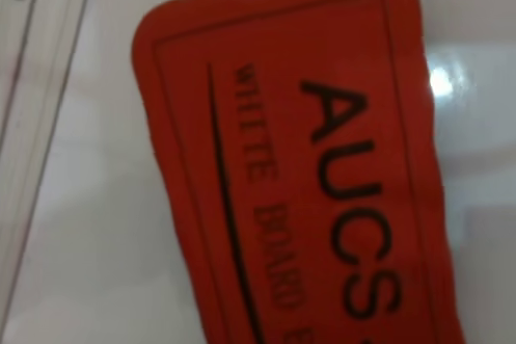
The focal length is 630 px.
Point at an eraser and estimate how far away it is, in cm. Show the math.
Position in the image: (305, 226)
Endpoints: (180, 245), (444, 209)
Span in the image = sqrt((444 - 180)^2 + (245 - 209)^2) = 266 px
Physical span ≈ 5.4 cm
Depth = focal length * physical span / span in the image = 630 * 5.4 / 266 = 12.8 cm
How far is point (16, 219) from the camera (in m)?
0.16
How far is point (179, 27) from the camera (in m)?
0.12
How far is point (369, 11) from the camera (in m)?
0.12
